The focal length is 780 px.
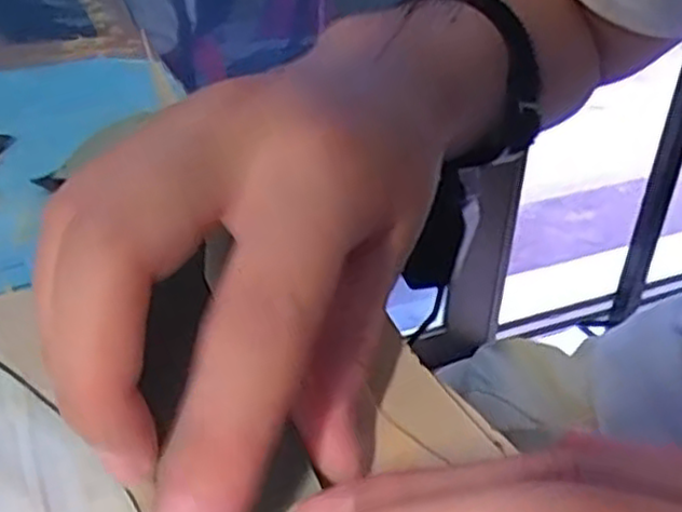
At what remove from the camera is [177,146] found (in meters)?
0.154

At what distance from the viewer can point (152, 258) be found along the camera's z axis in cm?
14.1

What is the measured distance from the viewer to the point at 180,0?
1256mm

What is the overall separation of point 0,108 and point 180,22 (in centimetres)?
101.5

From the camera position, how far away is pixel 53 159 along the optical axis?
304 millimetres

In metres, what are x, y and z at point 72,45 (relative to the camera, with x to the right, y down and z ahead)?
(-0.145, -0.114, 0.417)

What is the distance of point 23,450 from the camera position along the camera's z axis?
0.580ft

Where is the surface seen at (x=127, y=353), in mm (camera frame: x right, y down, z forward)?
(-39, 18, 140)

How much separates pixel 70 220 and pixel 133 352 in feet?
0.091

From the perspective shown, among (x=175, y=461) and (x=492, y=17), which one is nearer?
(x=175, y=461)

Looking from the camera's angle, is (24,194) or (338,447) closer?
(338,447)

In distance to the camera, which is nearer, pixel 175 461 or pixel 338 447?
pixel 175 461

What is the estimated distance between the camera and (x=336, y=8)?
1.064 meters

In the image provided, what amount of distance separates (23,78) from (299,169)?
0.272m

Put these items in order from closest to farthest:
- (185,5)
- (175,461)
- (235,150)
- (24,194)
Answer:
(175,461), (235,150), (24,194), (185,5)

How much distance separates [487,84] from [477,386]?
0.150 m

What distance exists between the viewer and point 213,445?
0.420ft

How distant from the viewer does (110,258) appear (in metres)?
0.136

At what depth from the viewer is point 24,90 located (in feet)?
1.192

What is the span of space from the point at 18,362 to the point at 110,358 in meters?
0.063

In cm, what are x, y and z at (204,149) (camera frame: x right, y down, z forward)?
(-2.7, -2.1, 15.6)

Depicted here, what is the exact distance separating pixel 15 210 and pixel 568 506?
22.5 cm

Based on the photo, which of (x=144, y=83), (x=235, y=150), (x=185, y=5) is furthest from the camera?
(x=185, y=5)
